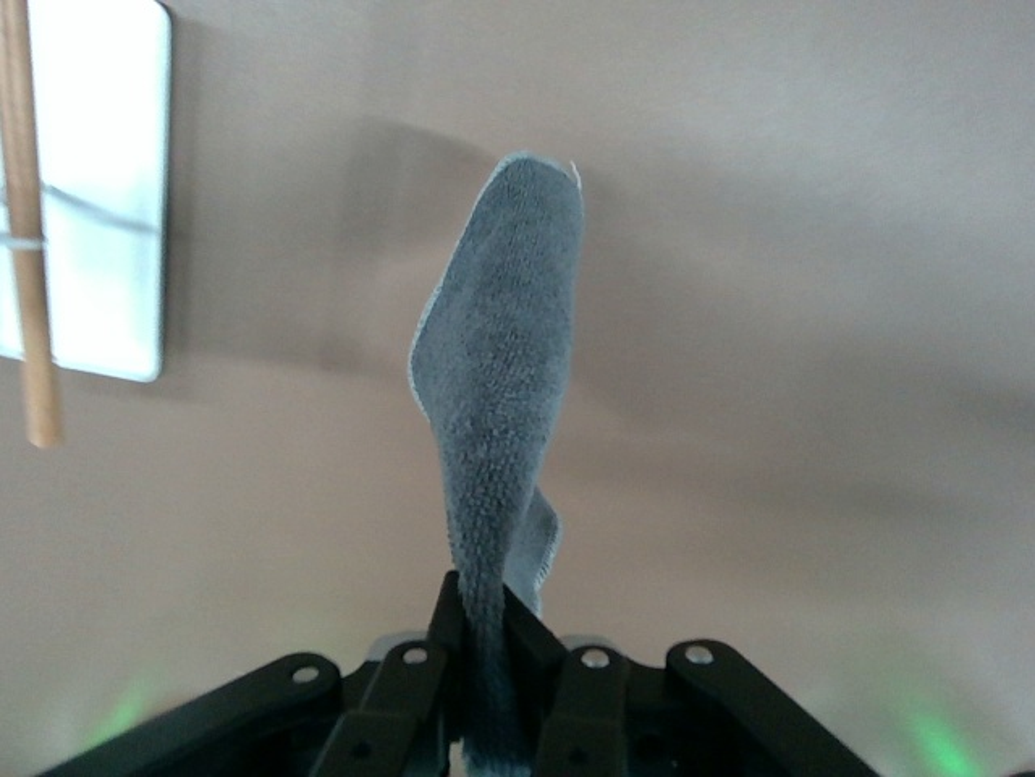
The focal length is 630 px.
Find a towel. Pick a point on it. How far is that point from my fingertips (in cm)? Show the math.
Where the fingertips would meet: at (483, 632), depth ≈ 16.4 cm
Towel: at (490, 356), depth ≈ 14.7 cm
Ahead = object depth − fingertip depth = 14.7 − 16.4 = -1.7 cm
Right of the fingertips ≈ 0.3 cm
Down from the fingertips ≈ -7.1 cm
Straight-line distance = √(ahead² + right² + down²) = √((-1.7)² + 0.3² + (-7.1)²) = 7.3 cm
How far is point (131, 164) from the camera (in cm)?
37.4
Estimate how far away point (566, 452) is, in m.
0.506
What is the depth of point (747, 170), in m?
0.418
